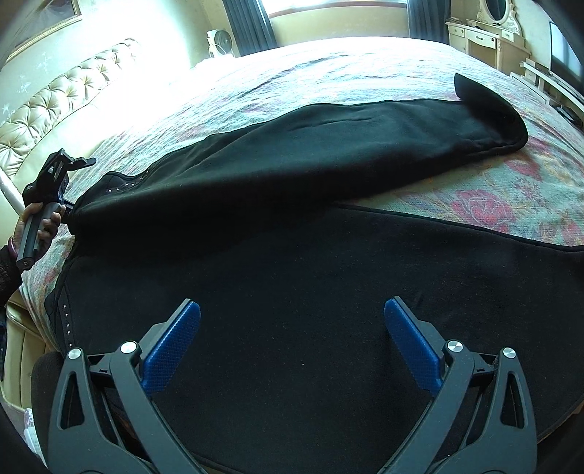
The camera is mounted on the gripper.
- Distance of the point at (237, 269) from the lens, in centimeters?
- 15.7 cm
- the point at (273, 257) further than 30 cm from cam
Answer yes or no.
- no
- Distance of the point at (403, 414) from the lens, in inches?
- 3.1 in
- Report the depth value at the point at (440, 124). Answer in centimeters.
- 20.8 cm
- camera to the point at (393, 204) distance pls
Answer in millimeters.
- 164 mm
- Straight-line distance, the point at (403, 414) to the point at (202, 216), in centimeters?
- 21.5 cm
